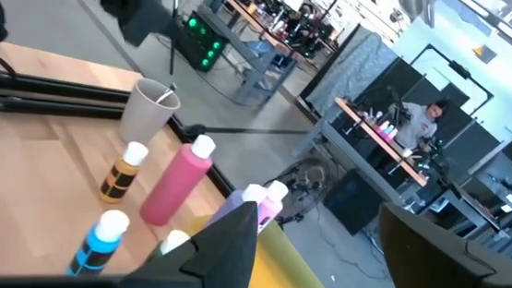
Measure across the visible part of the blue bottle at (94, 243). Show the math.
True size ≈ 3.1 cm
Opposite edges: (85, 237), (111, 254)
Size in the image = √((111 − 85)² + (254 − 237)²) = 31 px
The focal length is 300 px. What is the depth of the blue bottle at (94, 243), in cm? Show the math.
Distance = focal length × true size / size in the image = 300 × 3.1 / 31 = 30.0 cm
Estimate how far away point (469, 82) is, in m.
3.502
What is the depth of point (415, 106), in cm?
380.4
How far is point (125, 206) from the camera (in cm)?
45.3
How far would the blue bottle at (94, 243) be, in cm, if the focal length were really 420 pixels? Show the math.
Distance = focal length × true size / size in the image = 420 × 3.1 / 31 = 42.0 cm
